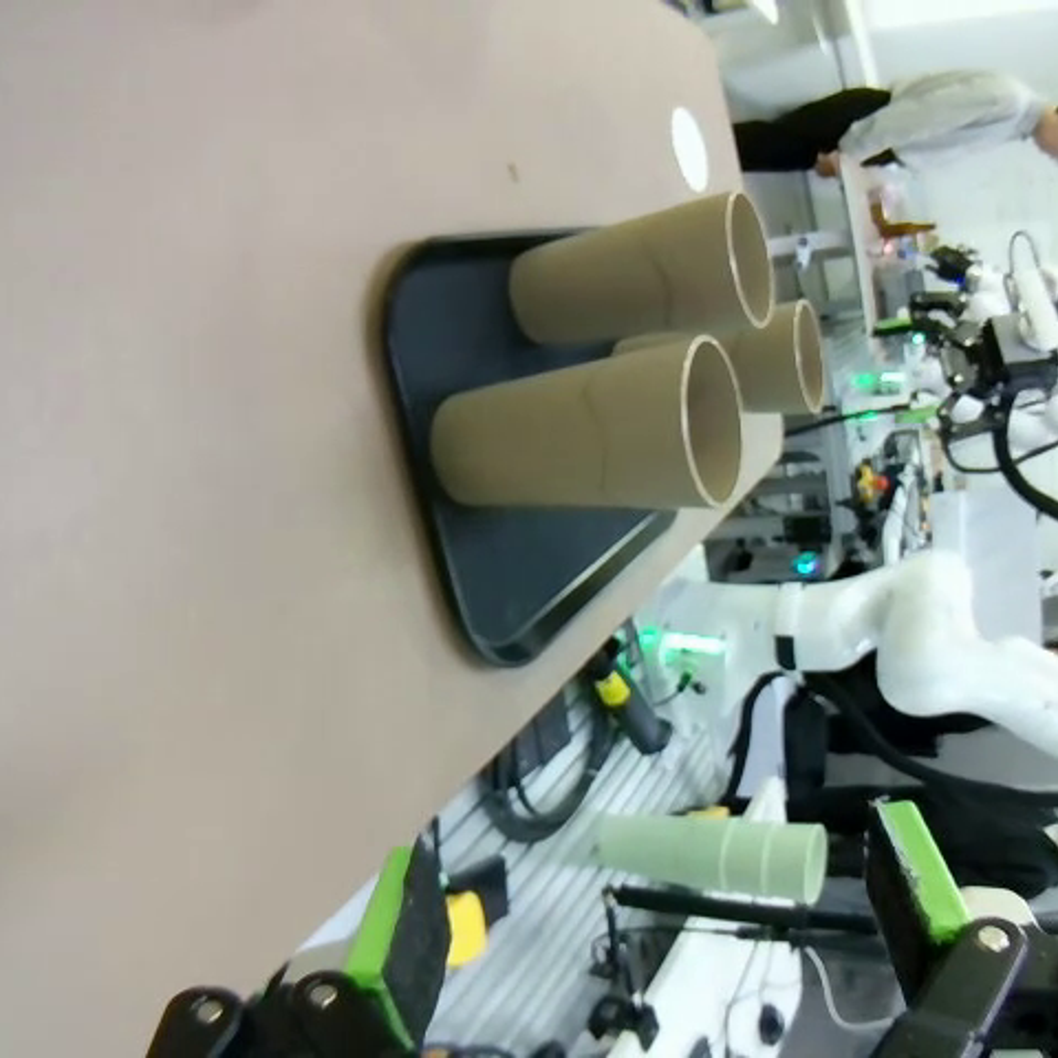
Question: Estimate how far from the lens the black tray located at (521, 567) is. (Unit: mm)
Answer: Looking through the camera, the black tray located at (521, 567) is about 516 mm away.

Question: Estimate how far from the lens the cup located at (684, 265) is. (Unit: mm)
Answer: Looking through the camera, the cup located at (684, 265) is about 441 mm away.

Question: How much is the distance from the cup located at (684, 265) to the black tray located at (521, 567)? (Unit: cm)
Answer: In the real scene, the cup located at (684, 265) and the black tray located at (521, 567) are separated by 21.5 cm, point to point.

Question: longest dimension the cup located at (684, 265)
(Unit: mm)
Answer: The true length of the cup located at (684, 265), not its pixel size, is 171 mm.

